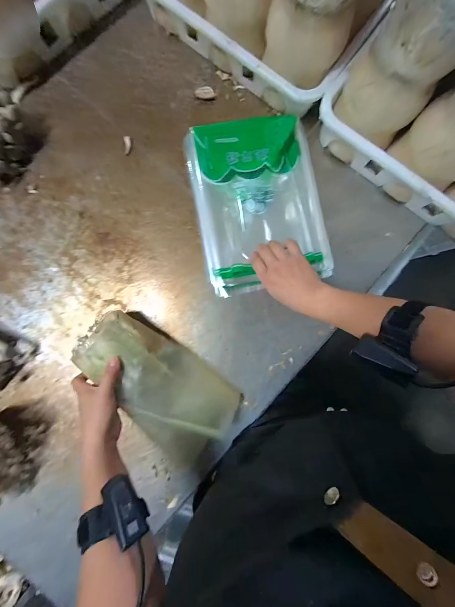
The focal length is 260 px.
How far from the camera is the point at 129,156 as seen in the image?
1.782ft

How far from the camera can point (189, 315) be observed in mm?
518

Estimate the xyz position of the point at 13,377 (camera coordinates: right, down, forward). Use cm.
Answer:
(-42.9, 14.8, 52.0)

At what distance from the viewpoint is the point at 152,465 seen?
50.7cm

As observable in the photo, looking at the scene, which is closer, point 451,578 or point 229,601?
point 451,578

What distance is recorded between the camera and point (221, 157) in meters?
0.486

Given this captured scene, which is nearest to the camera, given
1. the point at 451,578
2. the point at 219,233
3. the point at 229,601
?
the point at 451,578

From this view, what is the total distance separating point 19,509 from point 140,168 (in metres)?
0.715

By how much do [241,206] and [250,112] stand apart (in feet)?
0.792

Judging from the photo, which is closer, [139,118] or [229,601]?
[229,601]

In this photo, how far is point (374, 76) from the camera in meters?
0.382

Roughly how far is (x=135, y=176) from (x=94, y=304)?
0.912 feet

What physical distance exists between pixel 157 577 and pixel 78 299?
1.498 feet

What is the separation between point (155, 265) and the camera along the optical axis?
0.529 meters

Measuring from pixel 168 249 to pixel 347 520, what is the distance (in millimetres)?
485

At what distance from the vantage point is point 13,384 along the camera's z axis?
0.517m

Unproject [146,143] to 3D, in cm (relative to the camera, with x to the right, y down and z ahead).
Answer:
(-17.1, -33.8, 54.7)

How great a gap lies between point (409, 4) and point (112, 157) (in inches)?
20.13

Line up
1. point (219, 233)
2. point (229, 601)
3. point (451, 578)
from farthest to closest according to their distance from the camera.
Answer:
1. point (219, 233)
2. point (229, 601)
3. point (451, 578)

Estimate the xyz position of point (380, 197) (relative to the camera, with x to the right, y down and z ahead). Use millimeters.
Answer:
(330, -229, 558)

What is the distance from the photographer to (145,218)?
532mm

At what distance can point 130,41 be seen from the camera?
0.549m

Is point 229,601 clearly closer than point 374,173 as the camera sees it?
Yes
